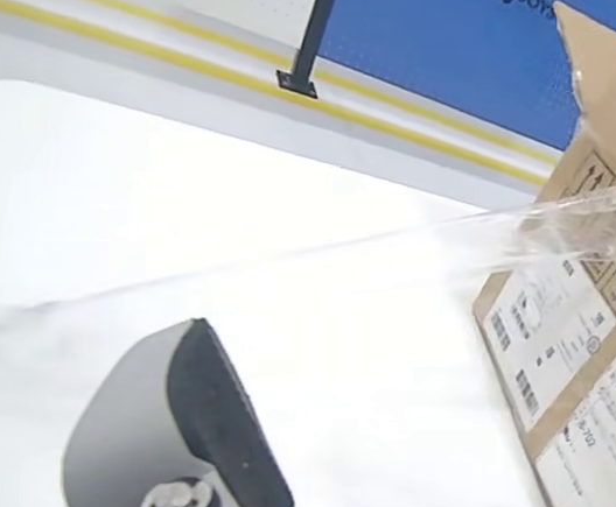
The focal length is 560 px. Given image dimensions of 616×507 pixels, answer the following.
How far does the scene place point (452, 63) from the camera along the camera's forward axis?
2309mm

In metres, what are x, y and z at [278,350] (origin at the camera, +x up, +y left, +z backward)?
(-0.054, 0.017, -0.327)

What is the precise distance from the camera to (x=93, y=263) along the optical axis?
34.0 centimetres

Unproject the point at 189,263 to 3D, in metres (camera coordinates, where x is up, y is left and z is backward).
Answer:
(-0.007, 0.067, -0.362)

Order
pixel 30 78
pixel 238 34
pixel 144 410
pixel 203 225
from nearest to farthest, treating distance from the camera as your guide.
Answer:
pixel 144 410 → pixel 203 225 → pixel 30 78 → pixel 238 34

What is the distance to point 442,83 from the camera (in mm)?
2358

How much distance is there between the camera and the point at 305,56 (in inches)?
87.21

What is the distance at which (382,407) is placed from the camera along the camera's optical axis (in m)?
0.313

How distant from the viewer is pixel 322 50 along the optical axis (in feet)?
7.380

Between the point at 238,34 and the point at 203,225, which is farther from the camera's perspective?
the point at 238,34

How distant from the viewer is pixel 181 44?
2134mm

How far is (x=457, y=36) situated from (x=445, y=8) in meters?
0.119

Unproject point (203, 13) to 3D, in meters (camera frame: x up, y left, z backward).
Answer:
(0.801, 0.331, -2.173)

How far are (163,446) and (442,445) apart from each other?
0.814ft

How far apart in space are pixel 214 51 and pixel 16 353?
6.697 ft

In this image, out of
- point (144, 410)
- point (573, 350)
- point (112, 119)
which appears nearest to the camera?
point (144, 410)

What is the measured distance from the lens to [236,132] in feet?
6.111

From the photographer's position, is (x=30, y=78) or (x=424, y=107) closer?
(x=30, y=78)

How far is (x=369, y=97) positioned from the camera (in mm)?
2397

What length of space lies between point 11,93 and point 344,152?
1628mm

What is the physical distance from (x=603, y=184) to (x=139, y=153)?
308 millimetres

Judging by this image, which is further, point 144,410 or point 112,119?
point 112,119

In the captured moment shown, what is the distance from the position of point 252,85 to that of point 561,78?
1.292m
